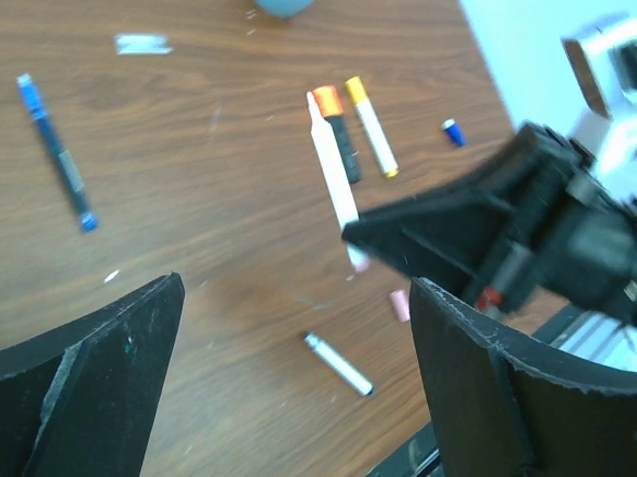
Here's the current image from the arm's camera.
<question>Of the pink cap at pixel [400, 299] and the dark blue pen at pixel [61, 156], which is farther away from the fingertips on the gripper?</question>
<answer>the pink cap</answer>
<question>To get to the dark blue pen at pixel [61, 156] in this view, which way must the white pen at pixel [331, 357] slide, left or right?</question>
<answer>left</answer>
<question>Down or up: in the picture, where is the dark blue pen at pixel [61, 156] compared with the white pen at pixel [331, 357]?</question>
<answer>up</answer>
